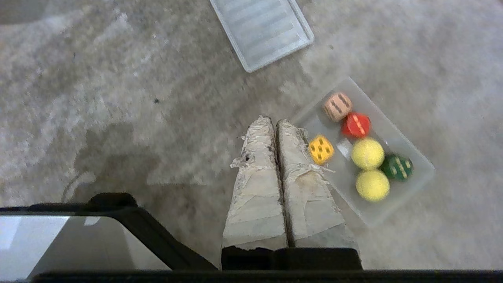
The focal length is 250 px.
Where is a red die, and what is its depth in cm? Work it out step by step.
Pixel: (357, 124)
Endpoints: (344, 122), (370, 128)
Size in the image = √((370 − 344)² + (128 − 122)²) = 27 px
Real size ≈ 5.5 cm
Depth = focal length × real size / size in the image = 250 × 5.5 / 27 = 50.9 cm
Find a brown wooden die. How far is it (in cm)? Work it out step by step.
Pixel: (338, 106)
Endpoints: (330, 96), (345, 115)
Size in the image = √((345 − 330)² + (115 − 96)²) = 24 px
Real size ≈ 5.1 cm
Depth = focal length × real size / size in the image = 250 × 5.1 / 24 = 53.1 cm
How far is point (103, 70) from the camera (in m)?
0.62
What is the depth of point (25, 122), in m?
0.62
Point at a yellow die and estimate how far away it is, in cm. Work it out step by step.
Pixel: (320, 146)
Endpoints: (312, 139), (328, 159)
Size in the image = √((328 − 312)² + (159 − 139)²) = 26 px
Real size ≈ 5.3 cm
Depth = focal length × real size / size in the image = 250 × 5.3 / 26 = 51.0 cm
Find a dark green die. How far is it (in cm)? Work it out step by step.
Pixel: (397, 167)
Endpoints: (393, 179), (400, 156)
Size in the image = √((400 − 393)² + (179 − 156)²) = 24 px
Real size ≈ 4.9 cm
Depth = focal length × real size / size in the image = 250 × 4.9 / 24 = 51.0 cm
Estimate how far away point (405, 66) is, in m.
0.58
